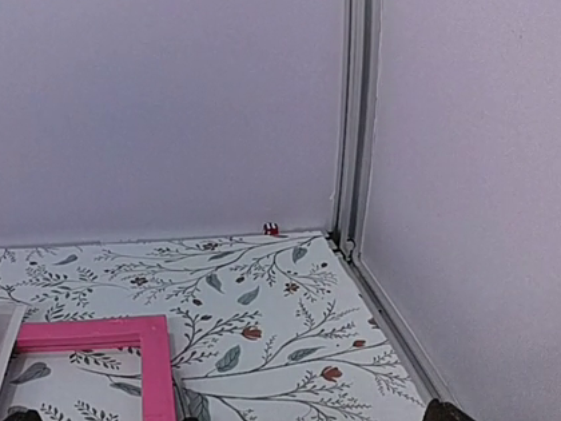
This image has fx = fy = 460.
Which has more distance from the camera: the spot at 171,342 or the spot at 557,369? The spot at 171,342.
i need the depth for the spot at 287,158
Report lengths in cm. ~51.3 cm.
Compute the depth of the spot at 267,106 in camera coordinates. Report lengths in cm. ~48.4 cm.
Where along the depth axis is the spot at 338,384, counting from the camera in cm? ~30.7 cm.
I'd like the distance from the camera to the spot at 287,247. Report lengths in cm. ~48.3 cm.
